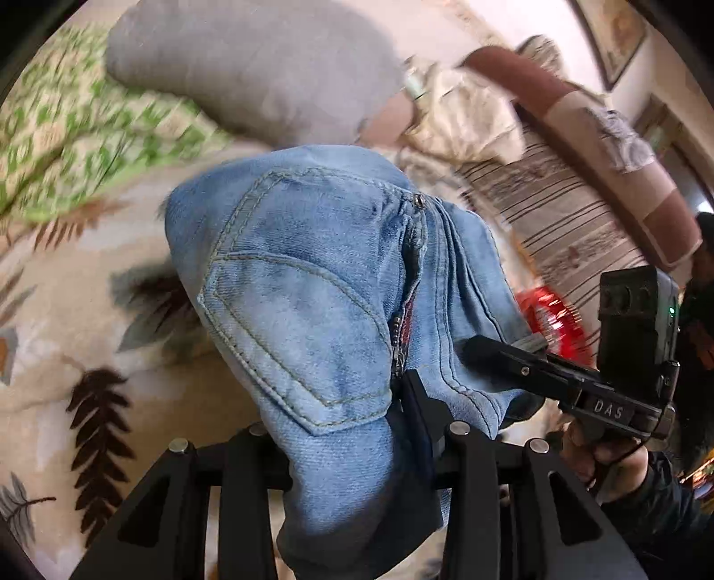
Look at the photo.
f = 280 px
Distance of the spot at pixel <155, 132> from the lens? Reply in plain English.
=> Maybe 24.3 cm.
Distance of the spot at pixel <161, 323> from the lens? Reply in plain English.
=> Maybe 18.1 cm.
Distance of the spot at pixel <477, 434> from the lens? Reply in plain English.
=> Maybe 7.1 cm.
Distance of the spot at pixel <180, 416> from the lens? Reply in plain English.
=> Maybe 15.2 cm.
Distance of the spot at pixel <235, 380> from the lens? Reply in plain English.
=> Maybe 18.5 cm.
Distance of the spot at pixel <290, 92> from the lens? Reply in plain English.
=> Maybe 30.1 cm.
